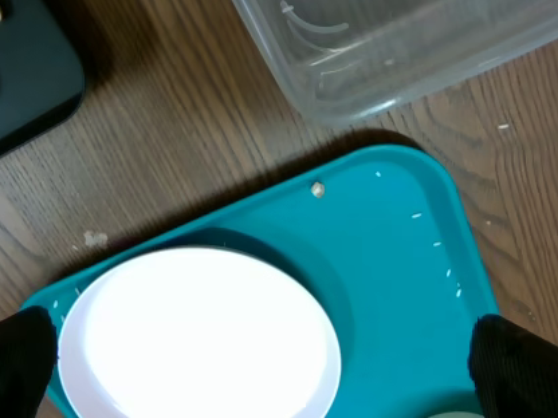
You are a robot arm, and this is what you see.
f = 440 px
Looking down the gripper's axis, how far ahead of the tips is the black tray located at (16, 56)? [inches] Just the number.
6.8
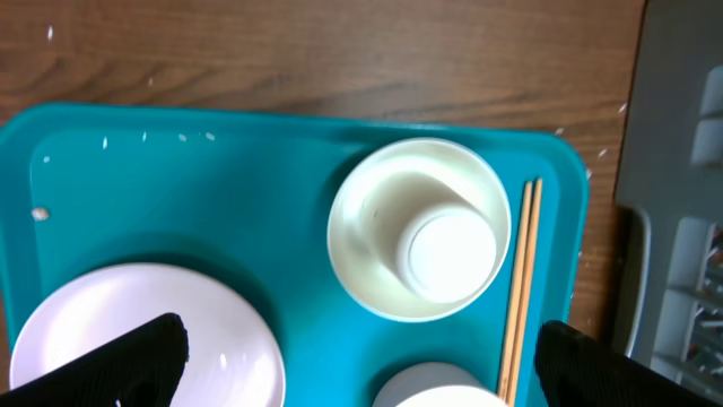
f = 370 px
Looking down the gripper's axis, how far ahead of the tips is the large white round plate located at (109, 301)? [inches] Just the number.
5.2
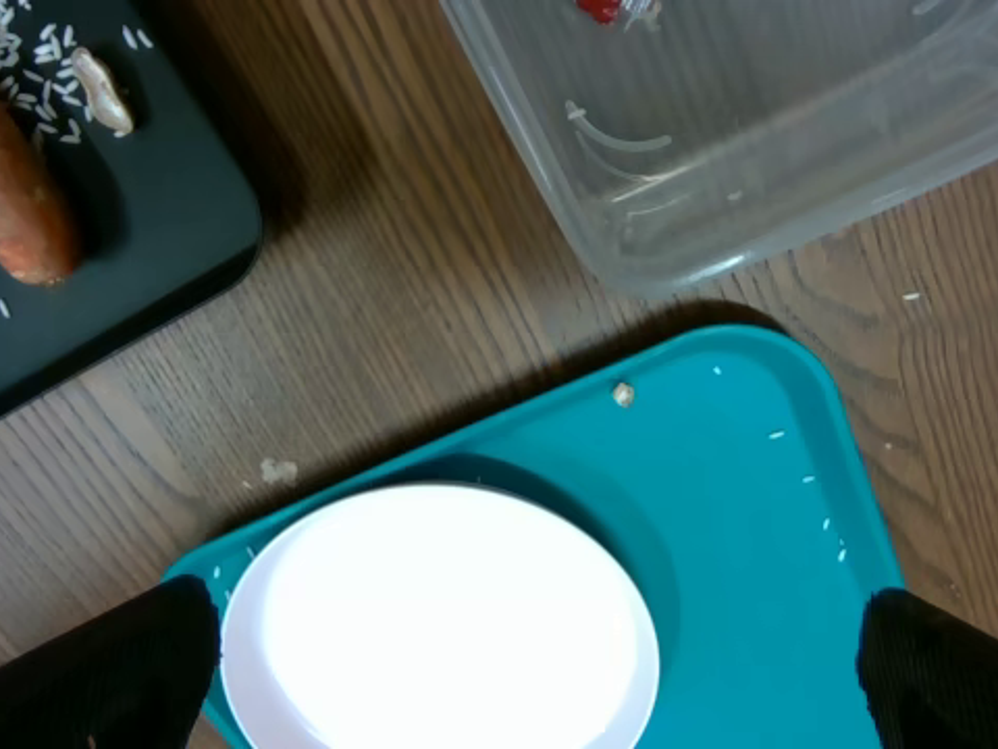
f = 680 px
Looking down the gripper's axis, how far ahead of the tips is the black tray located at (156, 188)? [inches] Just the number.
6.8
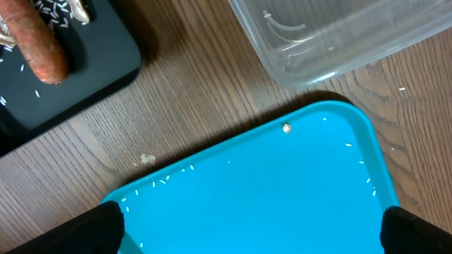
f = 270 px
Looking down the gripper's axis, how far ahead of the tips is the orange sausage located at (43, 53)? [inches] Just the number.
5.8
